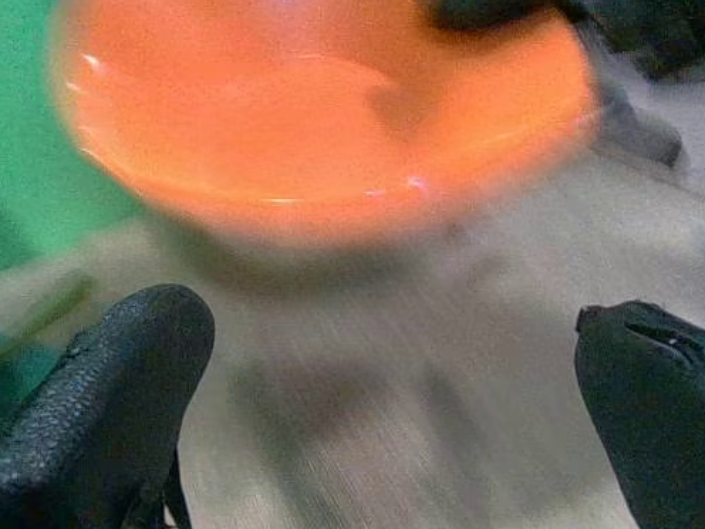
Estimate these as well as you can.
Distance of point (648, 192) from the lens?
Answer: 0.328 m
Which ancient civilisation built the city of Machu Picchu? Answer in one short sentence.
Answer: The Inca built Machu Picchu.
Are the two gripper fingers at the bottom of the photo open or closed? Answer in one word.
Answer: Open
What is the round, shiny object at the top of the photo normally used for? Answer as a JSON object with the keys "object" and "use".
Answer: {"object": "bowl", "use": "holding or serving food"}
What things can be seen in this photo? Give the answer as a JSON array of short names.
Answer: ["orange bowl", "black gripper fingers", "greyish surface", "green area"]
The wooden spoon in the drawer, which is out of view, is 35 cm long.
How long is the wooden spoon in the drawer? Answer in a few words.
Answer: 35 cm long
